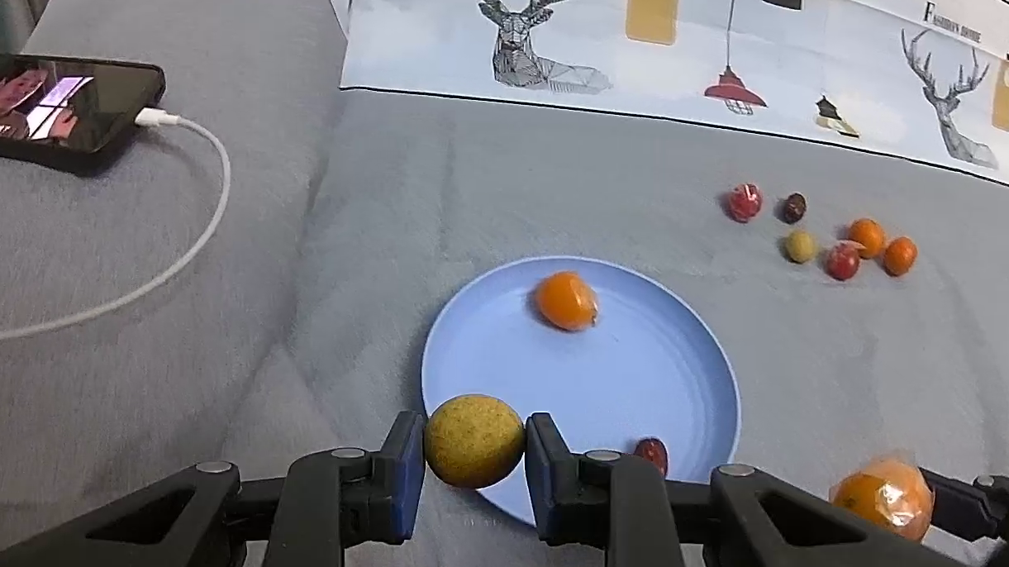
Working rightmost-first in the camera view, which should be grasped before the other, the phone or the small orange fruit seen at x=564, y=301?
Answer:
The small orange fruit
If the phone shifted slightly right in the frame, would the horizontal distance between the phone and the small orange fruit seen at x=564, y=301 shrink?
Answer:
Yes
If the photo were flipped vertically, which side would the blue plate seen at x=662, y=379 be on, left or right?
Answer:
Right
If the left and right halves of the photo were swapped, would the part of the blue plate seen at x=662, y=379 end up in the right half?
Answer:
No
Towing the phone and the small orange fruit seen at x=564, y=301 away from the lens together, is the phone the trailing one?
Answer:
Yes
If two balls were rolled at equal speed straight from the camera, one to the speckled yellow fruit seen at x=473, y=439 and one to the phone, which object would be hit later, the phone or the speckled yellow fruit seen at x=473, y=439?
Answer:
The phone
